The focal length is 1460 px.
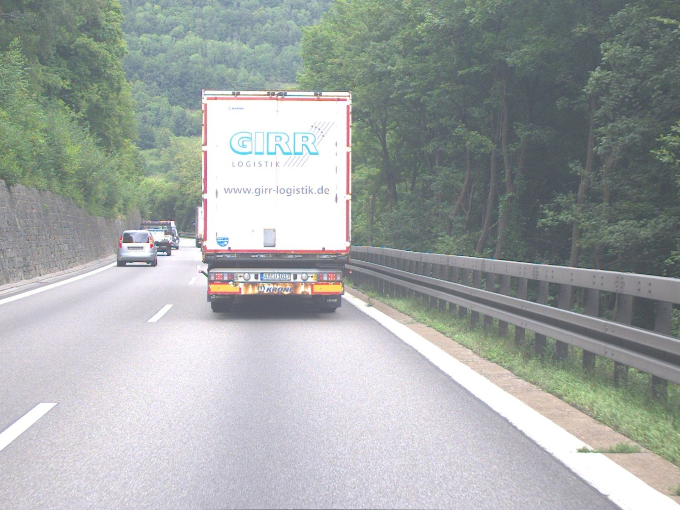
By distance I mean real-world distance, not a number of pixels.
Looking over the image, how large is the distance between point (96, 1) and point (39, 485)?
211 feet

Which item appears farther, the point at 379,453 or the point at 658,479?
the point at 379,453

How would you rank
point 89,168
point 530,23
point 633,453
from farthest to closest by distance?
point 89,168, point 530,23, point 633,453

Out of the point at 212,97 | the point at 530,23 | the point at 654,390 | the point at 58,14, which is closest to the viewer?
the point at 654,390

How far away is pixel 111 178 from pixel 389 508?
69633mm

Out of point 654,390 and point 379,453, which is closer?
point 379,453

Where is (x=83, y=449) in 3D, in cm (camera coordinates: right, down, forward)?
(-186, 140, 1054)

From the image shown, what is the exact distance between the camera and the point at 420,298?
105 feet

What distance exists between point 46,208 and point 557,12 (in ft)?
68.3

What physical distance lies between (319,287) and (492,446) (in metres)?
13.9

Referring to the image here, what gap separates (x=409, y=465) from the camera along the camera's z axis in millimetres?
9788

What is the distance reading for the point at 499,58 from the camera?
44693 millimetres

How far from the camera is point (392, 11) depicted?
6106 centimetres

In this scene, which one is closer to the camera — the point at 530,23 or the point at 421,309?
the point at 421,309

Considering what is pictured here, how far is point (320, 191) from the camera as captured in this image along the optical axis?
79.5ft

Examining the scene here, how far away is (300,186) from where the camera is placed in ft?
79.4

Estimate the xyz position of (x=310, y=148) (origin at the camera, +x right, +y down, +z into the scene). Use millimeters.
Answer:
(-486, -1766, 24197)

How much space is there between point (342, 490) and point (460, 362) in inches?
356

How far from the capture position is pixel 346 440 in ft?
36.2

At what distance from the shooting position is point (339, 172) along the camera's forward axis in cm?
2423

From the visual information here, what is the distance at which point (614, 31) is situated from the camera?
28.7 m

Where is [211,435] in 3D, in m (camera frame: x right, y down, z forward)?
(-1.00, 1.39, 11.24)

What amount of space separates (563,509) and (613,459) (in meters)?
1.84
